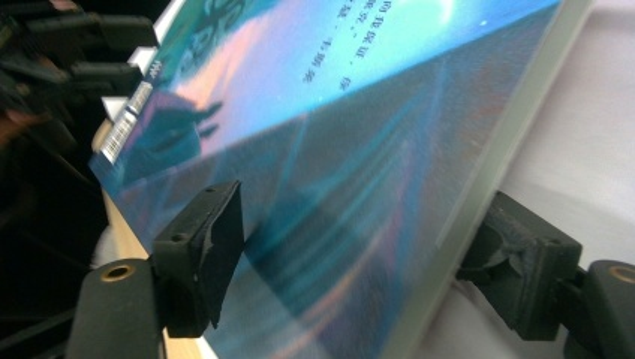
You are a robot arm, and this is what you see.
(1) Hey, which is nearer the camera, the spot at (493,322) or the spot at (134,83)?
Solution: The spot at (493,322).
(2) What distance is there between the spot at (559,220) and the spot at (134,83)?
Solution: 25.2 cm.
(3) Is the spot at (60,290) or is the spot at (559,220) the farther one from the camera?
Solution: The spot at (60,290).
